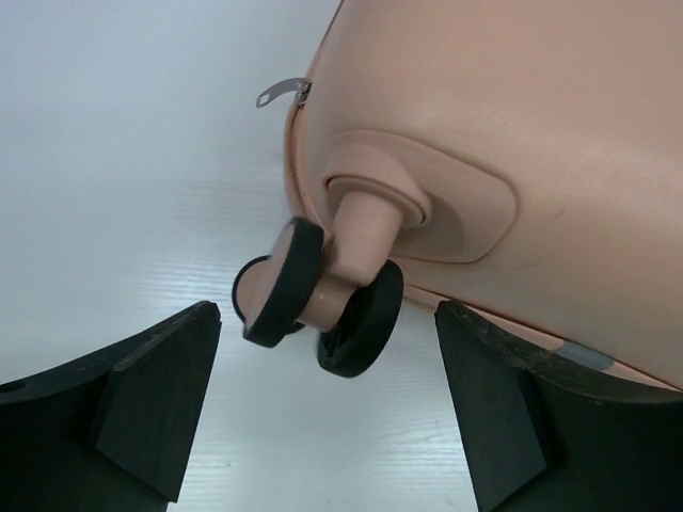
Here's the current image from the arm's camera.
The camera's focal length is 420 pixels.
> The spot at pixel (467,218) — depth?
15.5 cm
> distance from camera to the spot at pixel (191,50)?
36.4 cm
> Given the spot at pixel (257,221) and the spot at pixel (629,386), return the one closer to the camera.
The spot at pixel (629,386)
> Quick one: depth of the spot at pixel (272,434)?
32.2 cm
